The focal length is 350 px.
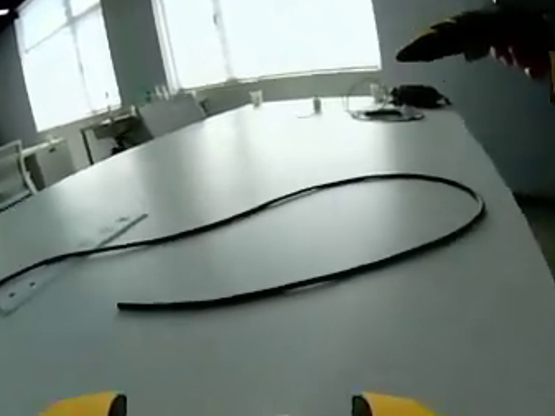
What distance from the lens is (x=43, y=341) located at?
274 mm

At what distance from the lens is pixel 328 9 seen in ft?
7.247

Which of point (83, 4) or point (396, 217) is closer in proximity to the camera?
point (396, 217)

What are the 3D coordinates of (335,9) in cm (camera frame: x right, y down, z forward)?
(44.3, -142.7, 218.9)

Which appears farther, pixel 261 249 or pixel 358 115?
pixel 358 115

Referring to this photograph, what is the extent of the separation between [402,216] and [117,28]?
355.3cm

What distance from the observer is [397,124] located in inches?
40.32

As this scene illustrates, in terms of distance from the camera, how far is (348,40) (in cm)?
225.8

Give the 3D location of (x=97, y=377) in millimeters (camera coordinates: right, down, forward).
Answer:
(-144, 137, 232)

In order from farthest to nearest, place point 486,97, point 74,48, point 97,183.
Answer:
point 74,48
point 486,97
point 97,183

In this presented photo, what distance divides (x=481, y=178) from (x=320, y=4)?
220.8 centimetres

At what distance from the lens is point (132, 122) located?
9.577 ft

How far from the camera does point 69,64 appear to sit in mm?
3480

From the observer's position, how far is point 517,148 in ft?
6.508

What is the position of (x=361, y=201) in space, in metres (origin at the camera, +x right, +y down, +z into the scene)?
(0.122, -0.011, 0.498)

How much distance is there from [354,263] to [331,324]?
9.4cm

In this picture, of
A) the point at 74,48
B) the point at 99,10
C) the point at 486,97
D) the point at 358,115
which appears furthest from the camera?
the point at 74,48

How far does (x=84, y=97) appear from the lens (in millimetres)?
3578

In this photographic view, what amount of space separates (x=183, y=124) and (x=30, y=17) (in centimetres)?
416.1

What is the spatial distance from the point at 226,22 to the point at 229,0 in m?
0.191

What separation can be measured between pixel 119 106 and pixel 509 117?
358.3 cm

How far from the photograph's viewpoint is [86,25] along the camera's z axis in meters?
3.145

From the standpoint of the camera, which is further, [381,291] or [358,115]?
[358,115]
